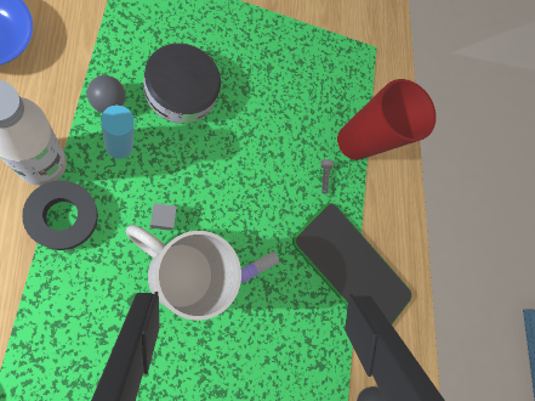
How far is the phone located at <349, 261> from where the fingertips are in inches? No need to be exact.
~12 inches.

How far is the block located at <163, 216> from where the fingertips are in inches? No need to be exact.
~9 inches.

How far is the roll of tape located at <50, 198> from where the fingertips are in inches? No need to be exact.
~11 inches.

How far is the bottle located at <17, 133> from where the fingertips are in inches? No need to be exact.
~9 inches.

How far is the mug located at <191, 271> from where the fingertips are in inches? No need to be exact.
~9 inches.

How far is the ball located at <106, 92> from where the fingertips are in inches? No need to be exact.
~12 inches.

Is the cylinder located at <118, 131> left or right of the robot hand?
Left.

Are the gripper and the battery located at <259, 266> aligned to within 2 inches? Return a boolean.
False

